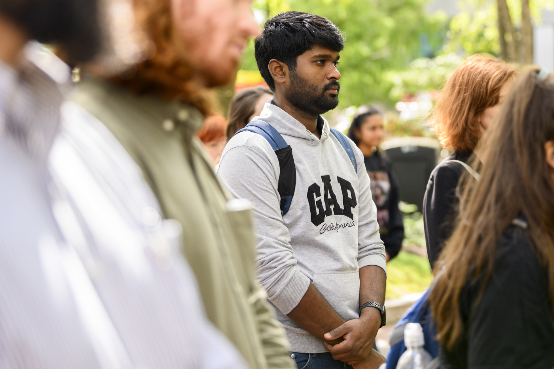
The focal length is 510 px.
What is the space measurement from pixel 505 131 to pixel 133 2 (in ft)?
3.78

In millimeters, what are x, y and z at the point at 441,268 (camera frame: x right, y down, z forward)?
(539, 274, 1677)

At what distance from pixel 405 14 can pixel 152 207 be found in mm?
17588

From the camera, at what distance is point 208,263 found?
1048mm

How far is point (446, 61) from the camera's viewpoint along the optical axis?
56.5 ft

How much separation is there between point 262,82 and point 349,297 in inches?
242

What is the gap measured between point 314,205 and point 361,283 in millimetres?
504

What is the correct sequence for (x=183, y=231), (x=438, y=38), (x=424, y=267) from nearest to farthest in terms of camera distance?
(x=183, y=231)
(x=424, y=267)
(x=438, y=38)

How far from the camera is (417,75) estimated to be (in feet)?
56.9

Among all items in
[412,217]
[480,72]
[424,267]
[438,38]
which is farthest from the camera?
[438,38]

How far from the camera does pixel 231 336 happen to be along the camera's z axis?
1098mm

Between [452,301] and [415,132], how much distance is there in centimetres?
1253

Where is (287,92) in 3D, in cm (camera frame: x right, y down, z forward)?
(6, -49, 277)

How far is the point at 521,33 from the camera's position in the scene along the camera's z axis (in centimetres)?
948

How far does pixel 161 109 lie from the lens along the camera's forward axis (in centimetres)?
111

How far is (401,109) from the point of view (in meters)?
15.2

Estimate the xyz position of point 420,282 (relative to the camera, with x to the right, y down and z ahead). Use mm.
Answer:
(2122, 1451, 7551)

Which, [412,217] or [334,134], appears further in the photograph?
[412,217]

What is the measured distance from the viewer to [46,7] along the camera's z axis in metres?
0.82

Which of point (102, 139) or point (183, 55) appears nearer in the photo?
point (102, 139)

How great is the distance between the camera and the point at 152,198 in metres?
0.87

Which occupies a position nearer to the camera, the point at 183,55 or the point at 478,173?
the point at 183,55

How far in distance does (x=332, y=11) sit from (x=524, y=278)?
13.6 metres
